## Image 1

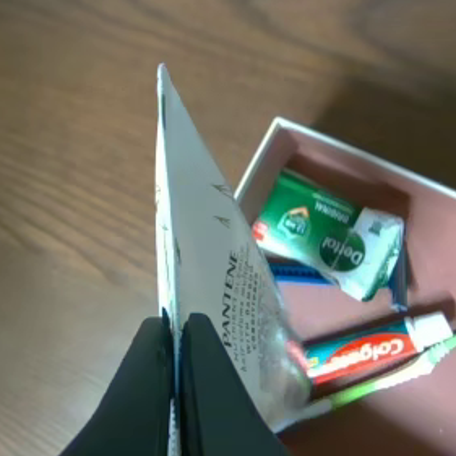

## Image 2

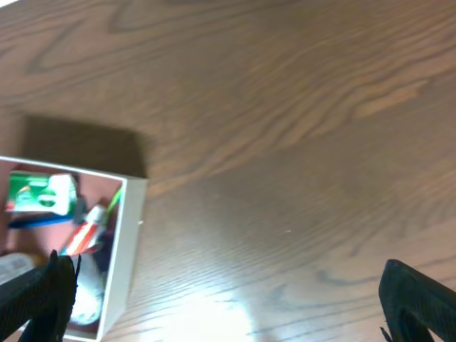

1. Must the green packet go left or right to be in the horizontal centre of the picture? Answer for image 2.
right
